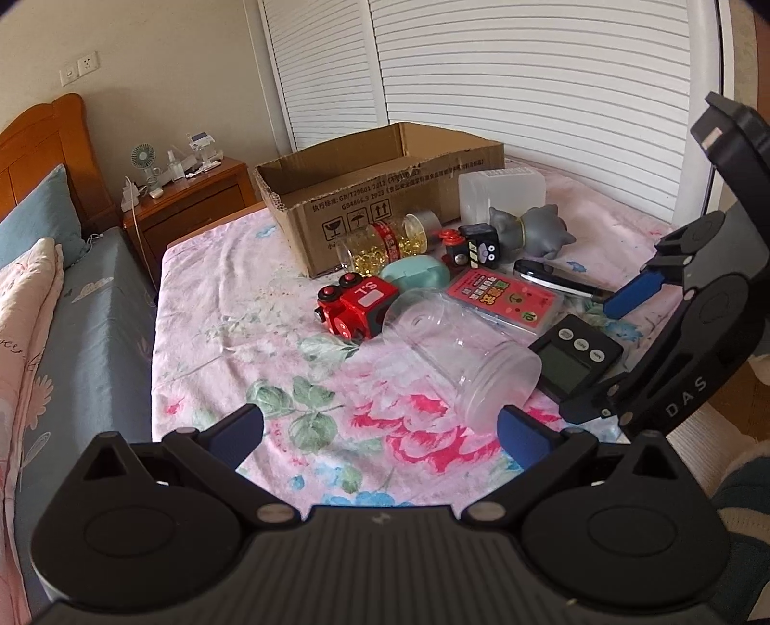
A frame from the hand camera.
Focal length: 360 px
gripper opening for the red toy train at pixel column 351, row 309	0.053 metres.
